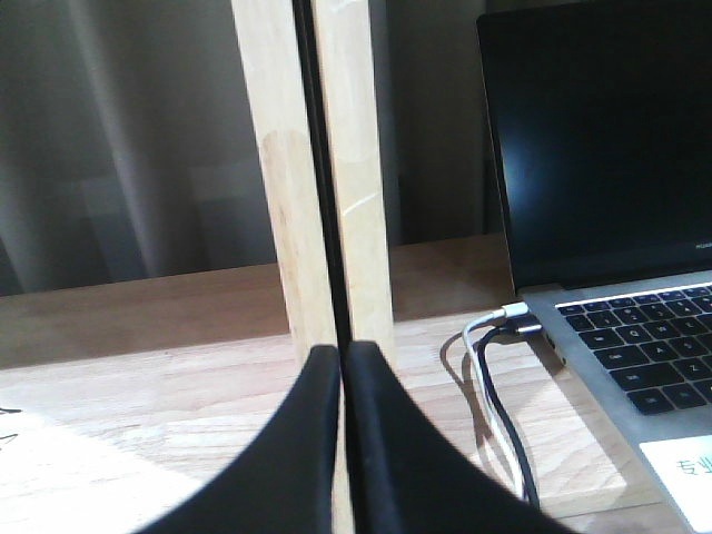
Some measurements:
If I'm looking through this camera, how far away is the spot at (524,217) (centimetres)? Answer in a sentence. I'd estimate 42.5 cm.
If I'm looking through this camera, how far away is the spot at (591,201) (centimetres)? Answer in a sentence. I'd estimate 42.7 cm.
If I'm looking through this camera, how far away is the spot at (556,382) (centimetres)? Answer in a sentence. I'd estimate 35.0 cm.
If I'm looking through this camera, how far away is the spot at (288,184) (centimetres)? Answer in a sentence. I'd estimate 18.0 cm.
